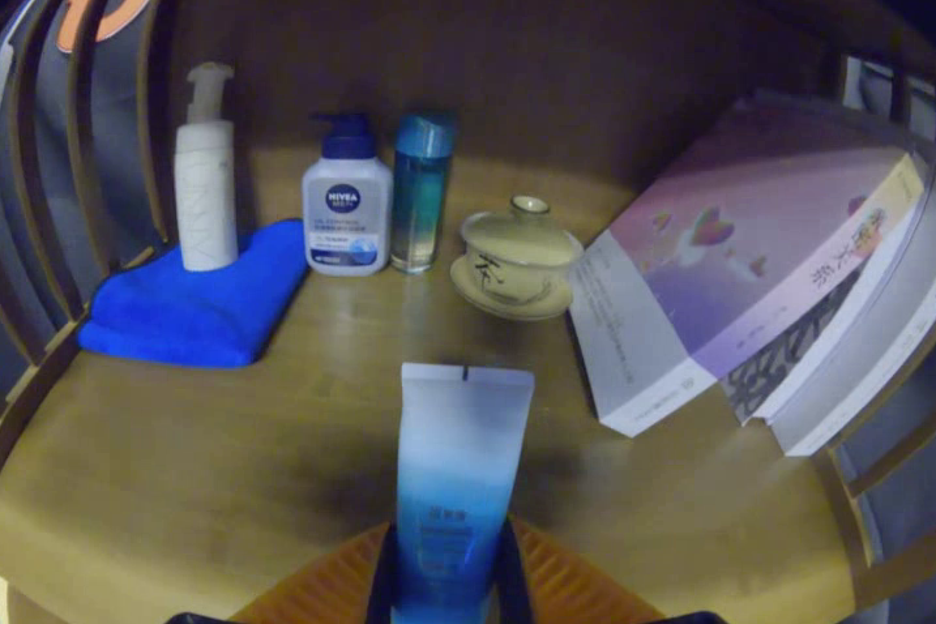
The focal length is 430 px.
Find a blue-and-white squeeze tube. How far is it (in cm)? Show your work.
Location: (454, 471)
Opposite edges: (397, 518), (503, 523)
Apparent size = sqrt((503 - 397)**2 + (523 - 518)**2) = 106 px
Actual size ~ 3.1 cm
Distance from the camera = focal length * actual size / apparent size = 430 * 3.1 / 106 = 12.6 cm
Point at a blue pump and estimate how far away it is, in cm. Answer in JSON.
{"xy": [349, 204], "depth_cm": 25.4}
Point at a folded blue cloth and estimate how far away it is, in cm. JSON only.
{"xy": [195, 304], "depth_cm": 22.6}
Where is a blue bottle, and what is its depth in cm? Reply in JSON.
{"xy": [422, 191], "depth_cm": 26.7}
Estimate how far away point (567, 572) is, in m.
0.10
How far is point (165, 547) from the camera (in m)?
0.14
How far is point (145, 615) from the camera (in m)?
0.12
